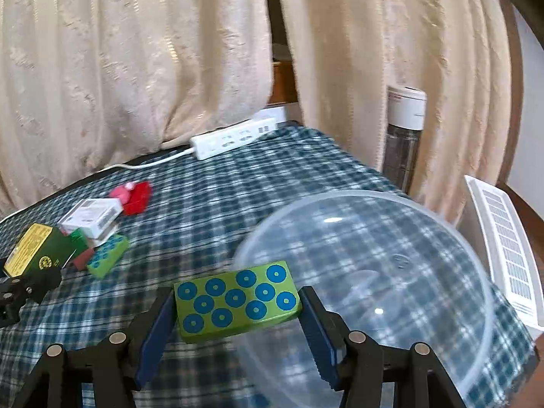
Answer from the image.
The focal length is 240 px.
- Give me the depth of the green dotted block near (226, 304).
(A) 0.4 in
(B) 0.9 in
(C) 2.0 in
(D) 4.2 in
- (D)
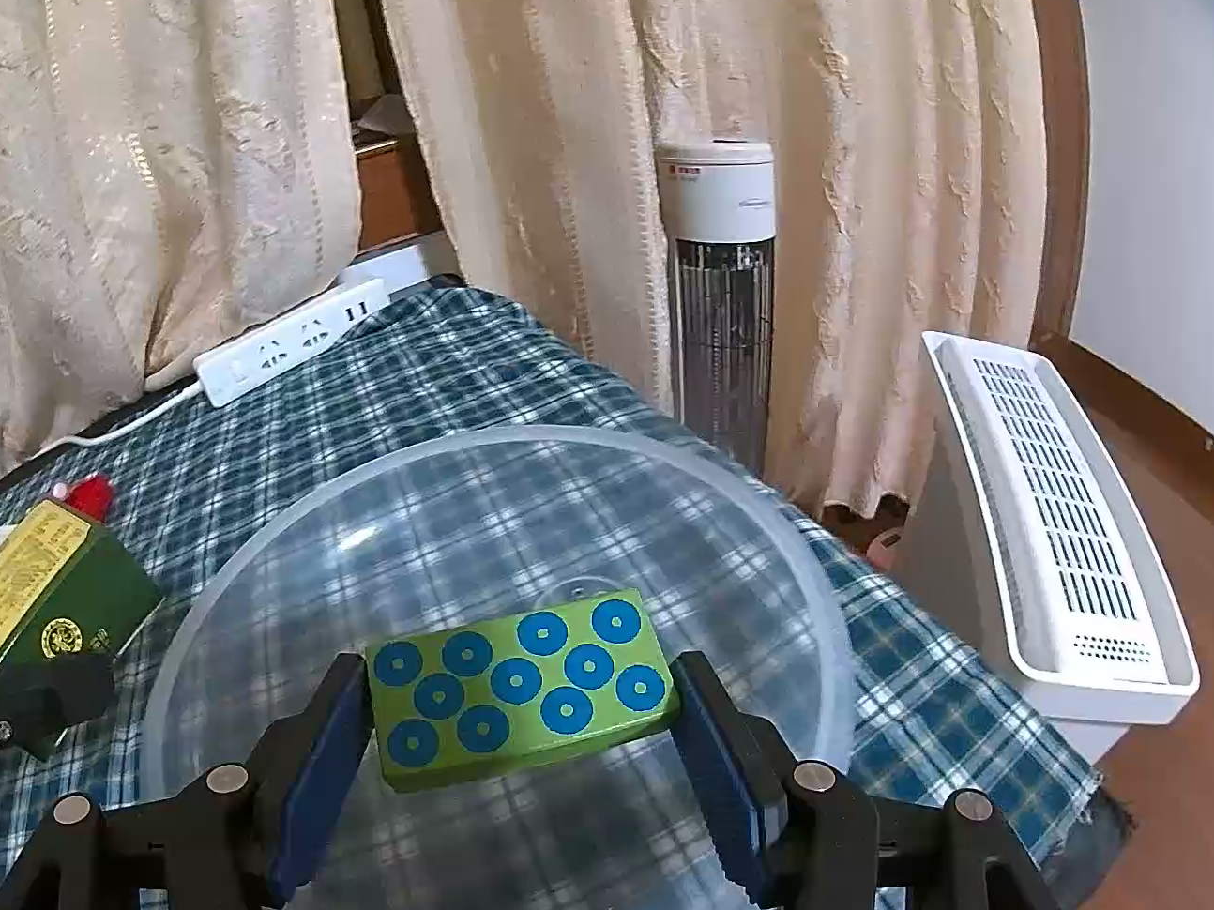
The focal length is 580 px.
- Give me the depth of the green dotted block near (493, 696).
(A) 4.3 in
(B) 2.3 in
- (A)
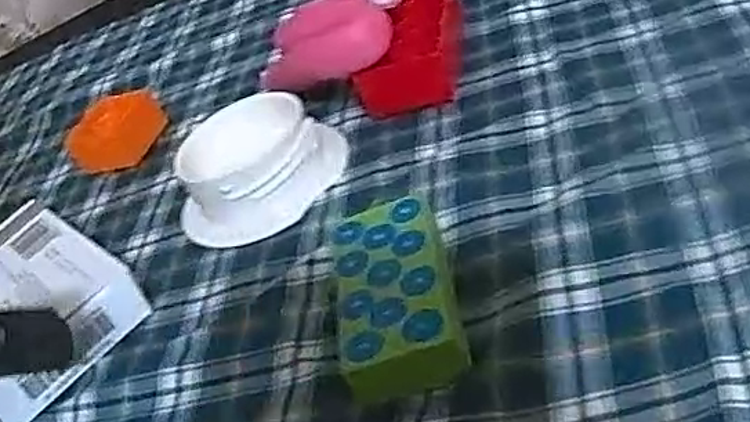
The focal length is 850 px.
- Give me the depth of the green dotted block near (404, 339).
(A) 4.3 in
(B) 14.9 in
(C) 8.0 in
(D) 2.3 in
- (C)
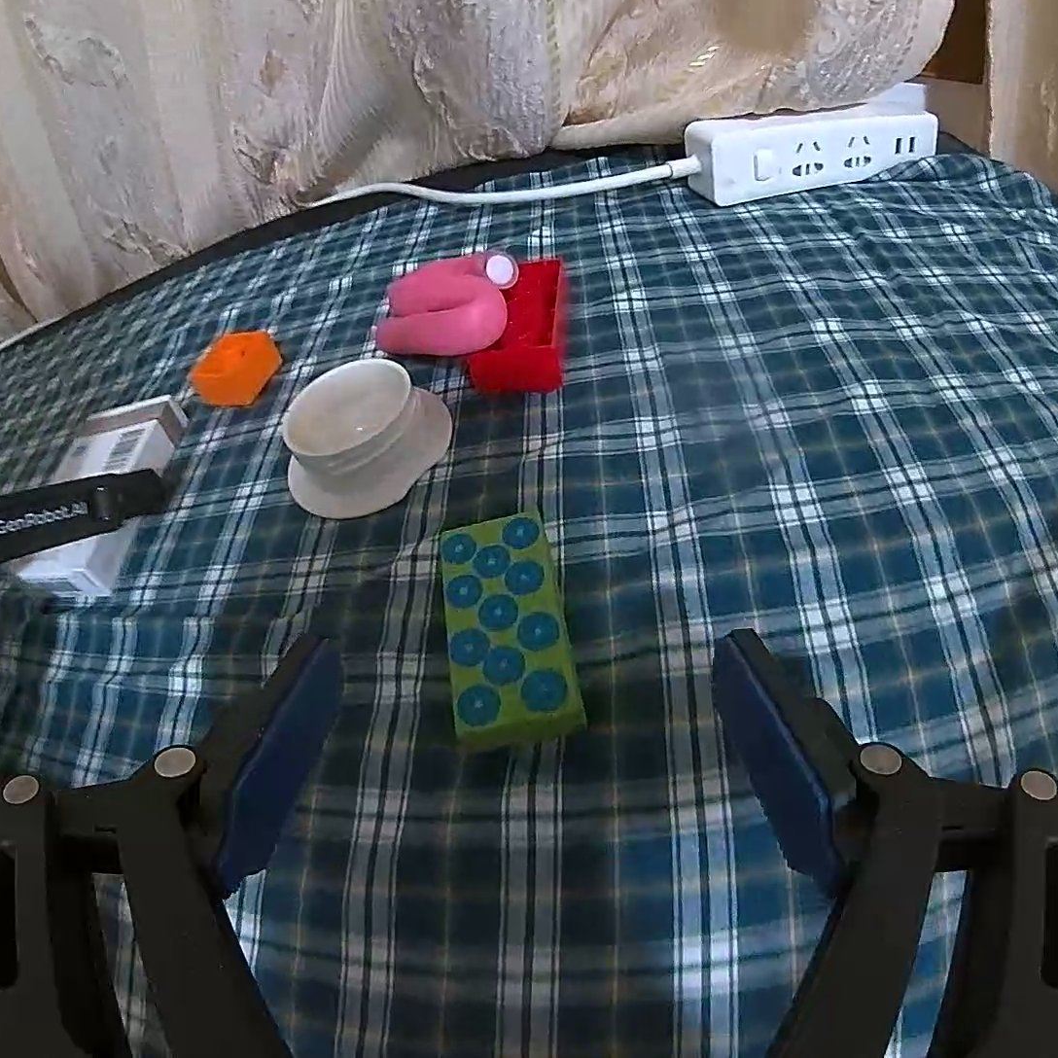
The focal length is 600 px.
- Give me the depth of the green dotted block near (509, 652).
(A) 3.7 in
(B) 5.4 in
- (B)
